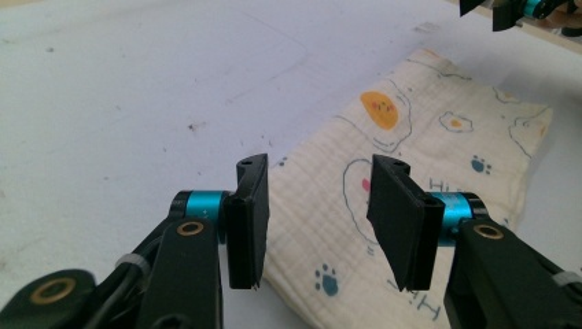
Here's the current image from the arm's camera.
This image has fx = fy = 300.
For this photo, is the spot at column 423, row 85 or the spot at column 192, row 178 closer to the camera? the spot at column 192, row 178
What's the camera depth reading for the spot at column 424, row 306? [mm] 159 millimetres
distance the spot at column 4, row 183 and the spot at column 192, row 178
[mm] 103 millimetres
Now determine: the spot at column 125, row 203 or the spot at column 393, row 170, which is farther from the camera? the spot at column 125, row 203
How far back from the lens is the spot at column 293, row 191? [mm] 176 millimetres
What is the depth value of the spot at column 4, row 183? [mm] 170 millimetres
